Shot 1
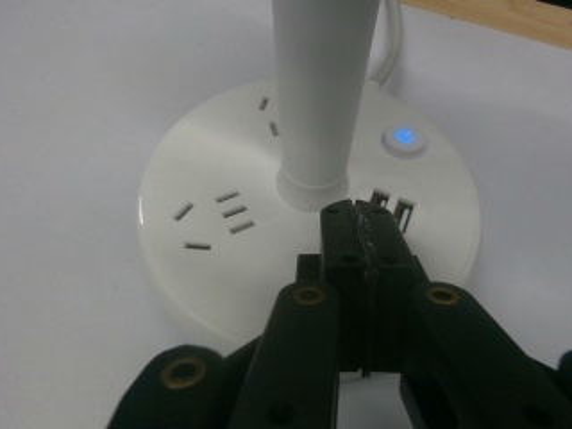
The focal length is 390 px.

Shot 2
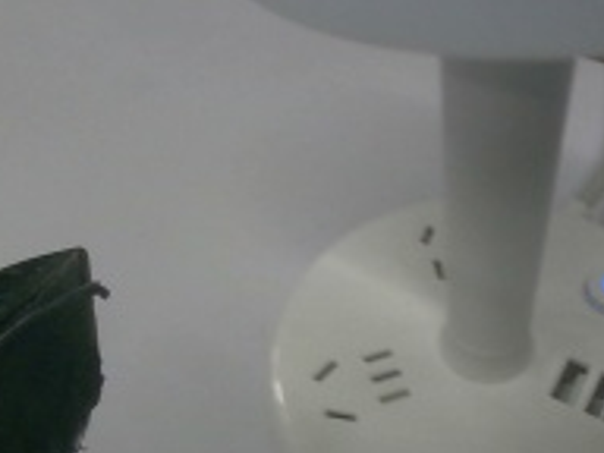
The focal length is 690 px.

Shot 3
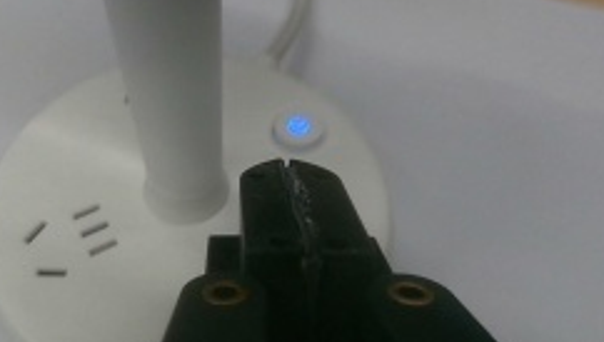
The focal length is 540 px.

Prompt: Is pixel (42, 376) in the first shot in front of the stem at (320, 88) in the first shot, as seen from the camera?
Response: No.

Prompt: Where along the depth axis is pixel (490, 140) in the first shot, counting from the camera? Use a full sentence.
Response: Pixel (490, 140) in the first shot has a depth from the camera of 0.188 metres.

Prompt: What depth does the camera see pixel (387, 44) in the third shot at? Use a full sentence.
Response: The distance from the camera to pixel (387, 44) in the third shot is 0.251 metres.

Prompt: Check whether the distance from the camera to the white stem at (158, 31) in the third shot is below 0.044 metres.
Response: No.

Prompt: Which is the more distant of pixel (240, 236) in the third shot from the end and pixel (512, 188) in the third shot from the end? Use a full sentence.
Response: When pixel (240, 236) in the third shot from the end and pixel (512, 188) in the third shot from the end are compared by camera distance, the farther is pixel (512, 188) in the third shot from the end.

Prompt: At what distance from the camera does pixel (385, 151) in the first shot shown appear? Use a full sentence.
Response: The camera sees pixel (385, 151) in the first shot shown at a depth of 0.142 metres.

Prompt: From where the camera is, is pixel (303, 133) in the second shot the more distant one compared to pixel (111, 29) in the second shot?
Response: No.

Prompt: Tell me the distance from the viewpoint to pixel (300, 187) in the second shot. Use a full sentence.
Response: Pixel (300, 187) in the second shot has a depth from the camera of 0.276 metres.

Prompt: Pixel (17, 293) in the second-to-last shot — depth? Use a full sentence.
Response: In camera coordinates, pixel (17, 293) in the second-to-last shot has a depth of 0.075 metres.

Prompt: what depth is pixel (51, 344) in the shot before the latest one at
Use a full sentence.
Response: Relative to the camera, pixel (51, 344) in the shot before the latest one sits at a depth of 0.076 metres.

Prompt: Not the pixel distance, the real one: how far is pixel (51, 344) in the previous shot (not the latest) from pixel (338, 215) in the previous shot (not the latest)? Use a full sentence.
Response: Measured in 3D, the distance from pixel (51, 344) in the previous shot (not the latest) to pixel (338, 215) in the previous shot (not the latest) is 0.190 metres.

